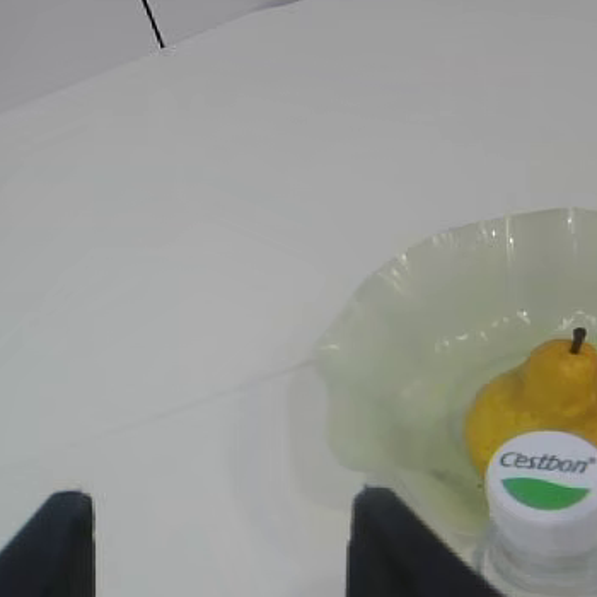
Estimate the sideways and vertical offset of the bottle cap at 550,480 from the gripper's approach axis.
Shift 8.9 centimeters right and 4.5 centimeters down.

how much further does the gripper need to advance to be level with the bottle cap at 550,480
9.5 centimeters or so.

